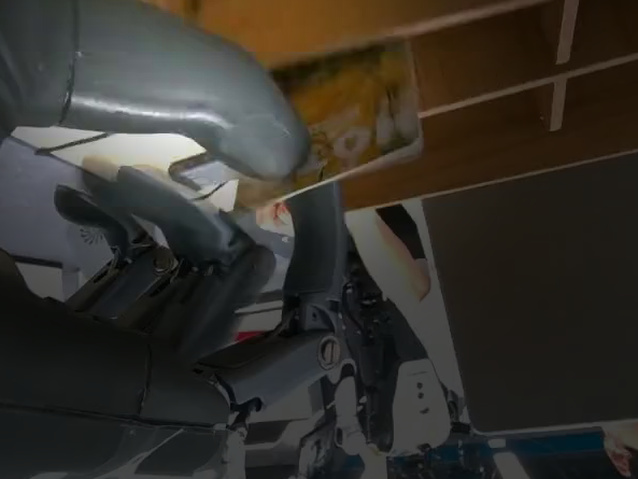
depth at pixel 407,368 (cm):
202
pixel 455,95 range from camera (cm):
13
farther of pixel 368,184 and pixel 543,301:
pixel 543,301
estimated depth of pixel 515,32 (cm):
13
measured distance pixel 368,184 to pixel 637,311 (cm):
17
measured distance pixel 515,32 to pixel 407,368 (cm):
201
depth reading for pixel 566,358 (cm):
24
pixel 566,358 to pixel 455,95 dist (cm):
17
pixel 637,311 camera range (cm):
24
